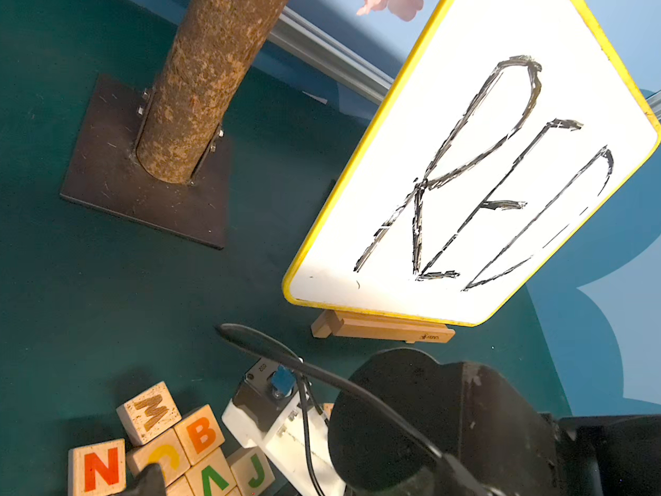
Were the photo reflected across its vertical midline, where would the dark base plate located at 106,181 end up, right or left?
Right

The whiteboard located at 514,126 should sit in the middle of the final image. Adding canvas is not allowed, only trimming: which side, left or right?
Left

